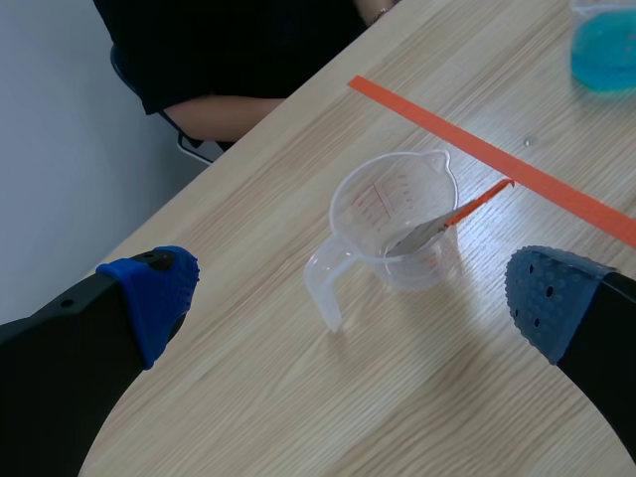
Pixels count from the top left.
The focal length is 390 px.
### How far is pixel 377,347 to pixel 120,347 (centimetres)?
approx. 26.1 centimetres

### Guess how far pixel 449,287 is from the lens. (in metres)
approx. 0.322 metres

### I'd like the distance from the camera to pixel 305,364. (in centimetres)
approx. 33.9 centimetres

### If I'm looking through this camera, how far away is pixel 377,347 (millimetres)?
approx. 321 millimetres

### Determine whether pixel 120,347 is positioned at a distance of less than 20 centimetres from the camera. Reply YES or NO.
YES

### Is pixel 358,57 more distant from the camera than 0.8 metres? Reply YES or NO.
NO

